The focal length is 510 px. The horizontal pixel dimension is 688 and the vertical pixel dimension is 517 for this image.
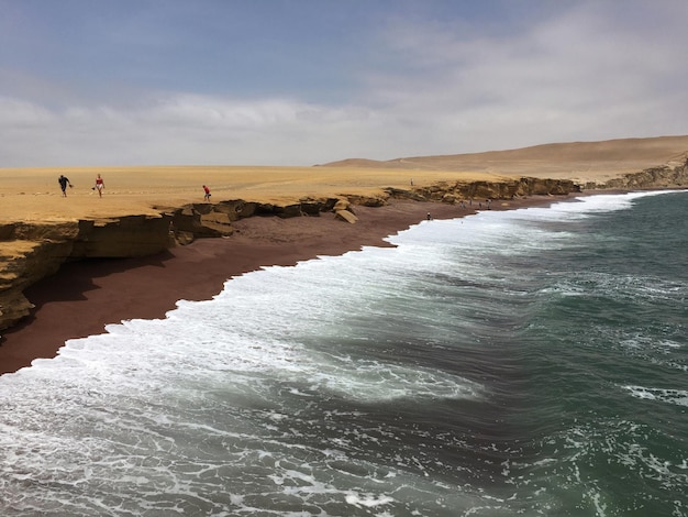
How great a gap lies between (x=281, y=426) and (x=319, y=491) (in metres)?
1.88

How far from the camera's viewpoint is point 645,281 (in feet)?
70.9

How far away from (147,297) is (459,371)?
31.9 feet

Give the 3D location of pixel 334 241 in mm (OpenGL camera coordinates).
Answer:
(-517, 943, -28375)

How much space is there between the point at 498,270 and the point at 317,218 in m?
13.1

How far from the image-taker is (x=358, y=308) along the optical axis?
16.1 metres

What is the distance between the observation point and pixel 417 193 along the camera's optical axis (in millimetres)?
53312

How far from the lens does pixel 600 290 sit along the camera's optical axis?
19484 mm

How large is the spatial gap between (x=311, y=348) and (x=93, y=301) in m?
6.73

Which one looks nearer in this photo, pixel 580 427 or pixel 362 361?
pixel 580 427

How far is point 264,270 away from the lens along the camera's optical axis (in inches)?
836

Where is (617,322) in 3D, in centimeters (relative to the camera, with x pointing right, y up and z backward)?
(825, -194, -1548)

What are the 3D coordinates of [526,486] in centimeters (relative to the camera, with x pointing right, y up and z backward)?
(273, -341, -766)

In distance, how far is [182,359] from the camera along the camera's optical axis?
11.5m

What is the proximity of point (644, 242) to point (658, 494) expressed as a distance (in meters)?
30.6

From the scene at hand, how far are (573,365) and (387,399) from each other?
5.03m

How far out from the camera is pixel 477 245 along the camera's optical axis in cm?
3102

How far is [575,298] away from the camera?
18.3 m

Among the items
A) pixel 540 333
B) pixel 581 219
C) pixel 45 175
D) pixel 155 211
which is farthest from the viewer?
pixel 45 175

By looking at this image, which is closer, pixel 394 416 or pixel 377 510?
pixel 377 510

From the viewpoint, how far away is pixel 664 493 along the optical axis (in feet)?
24.5

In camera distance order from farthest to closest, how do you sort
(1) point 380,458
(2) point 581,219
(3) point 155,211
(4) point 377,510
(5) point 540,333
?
1. (2) point 581,219
2. (3) point 155,211
3. (5) point 540,333
4. (1) point 380,458
5. (4) point 377,510

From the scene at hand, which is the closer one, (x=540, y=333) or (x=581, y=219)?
(x=540, y=333)
